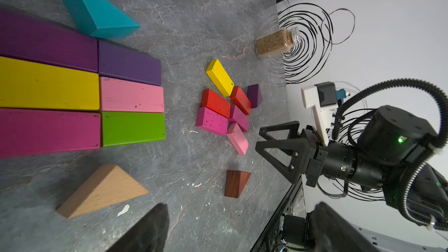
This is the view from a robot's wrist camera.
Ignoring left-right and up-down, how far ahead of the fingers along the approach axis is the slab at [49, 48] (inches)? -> 2.7
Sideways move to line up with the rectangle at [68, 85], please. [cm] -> left by 13.2
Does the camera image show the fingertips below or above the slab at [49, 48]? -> below
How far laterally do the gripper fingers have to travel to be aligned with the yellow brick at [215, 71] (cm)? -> left by 4.1
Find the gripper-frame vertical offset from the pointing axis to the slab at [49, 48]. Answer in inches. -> up by 2.8
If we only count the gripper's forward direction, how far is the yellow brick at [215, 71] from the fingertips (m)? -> 0.226
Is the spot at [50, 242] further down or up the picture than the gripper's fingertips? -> down
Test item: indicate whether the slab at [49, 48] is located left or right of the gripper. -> left
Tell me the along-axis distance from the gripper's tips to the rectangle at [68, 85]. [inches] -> 2.5
